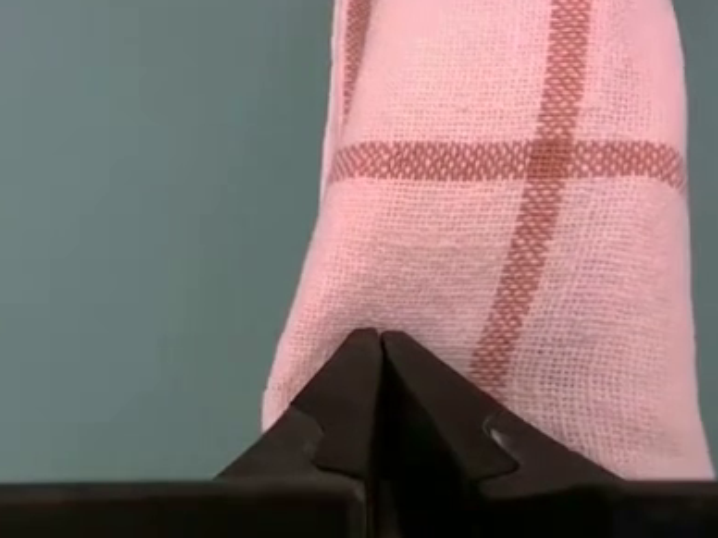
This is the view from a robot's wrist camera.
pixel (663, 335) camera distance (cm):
10.8
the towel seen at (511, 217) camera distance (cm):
10.9
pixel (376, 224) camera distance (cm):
11.1
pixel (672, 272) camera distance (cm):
11.1
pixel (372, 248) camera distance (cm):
11.0
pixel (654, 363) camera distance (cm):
10.7
